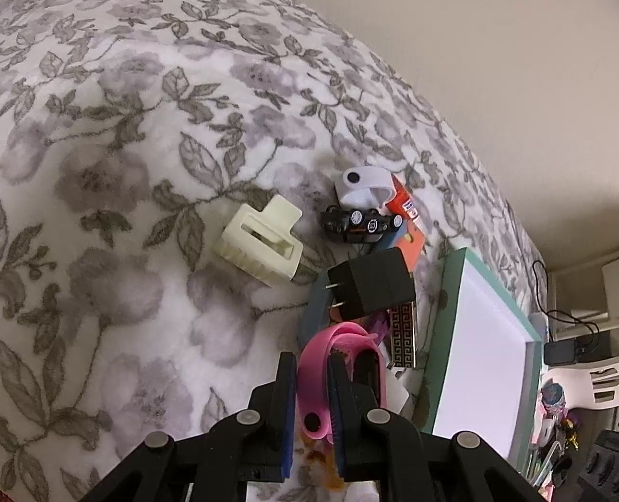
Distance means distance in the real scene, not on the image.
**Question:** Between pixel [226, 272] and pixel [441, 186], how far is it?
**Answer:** 31.0 cm

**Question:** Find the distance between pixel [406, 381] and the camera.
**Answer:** 23.6 cm

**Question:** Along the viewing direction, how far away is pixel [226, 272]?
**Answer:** 18.8 cm

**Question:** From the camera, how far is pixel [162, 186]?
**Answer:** 18.4 cm

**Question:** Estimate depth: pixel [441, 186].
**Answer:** 36.6 cm

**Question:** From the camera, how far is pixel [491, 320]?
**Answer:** 33.9 cm

